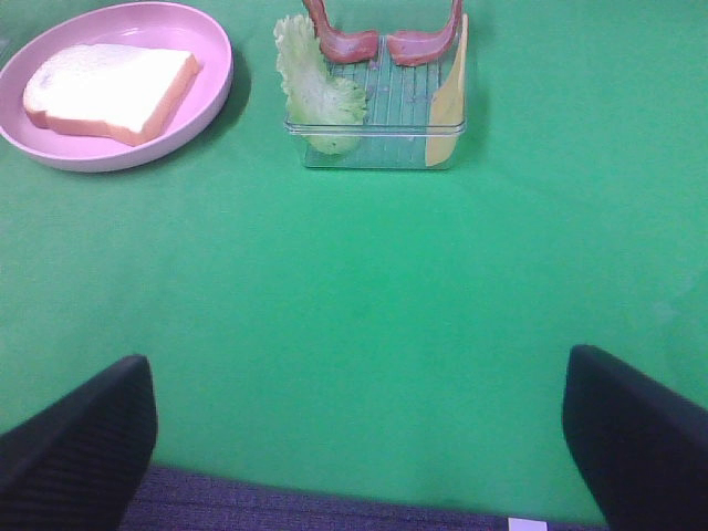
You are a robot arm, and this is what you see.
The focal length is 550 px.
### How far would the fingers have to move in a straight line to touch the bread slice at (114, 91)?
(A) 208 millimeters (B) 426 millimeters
(B) 426 millimeters

